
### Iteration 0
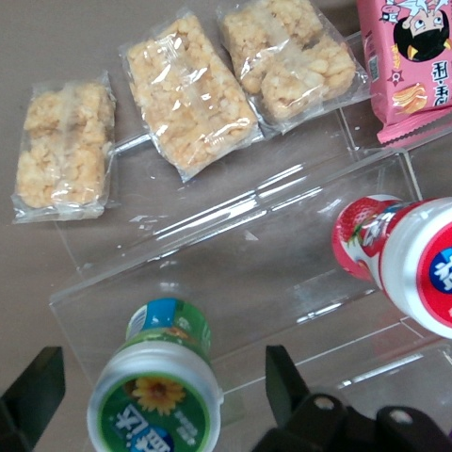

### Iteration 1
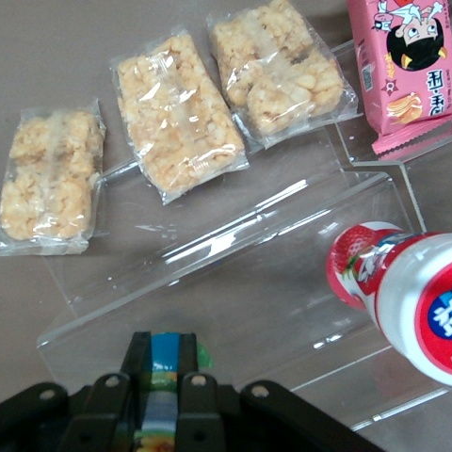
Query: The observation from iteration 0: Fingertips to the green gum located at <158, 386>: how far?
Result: That's about 0.6 inches.
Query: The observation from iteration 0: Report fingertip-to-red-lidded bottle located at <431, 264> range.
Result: 4.3 inches, roughly.
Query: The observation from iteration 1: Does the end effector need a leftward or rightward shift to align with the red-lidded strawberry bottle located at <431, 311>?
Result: For the red-lidded strawberry bottle located at <431, 311>, it's right.
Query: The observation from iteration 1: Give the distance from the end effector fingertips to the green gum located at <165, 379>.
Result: 0.9 inches from the fingertips.
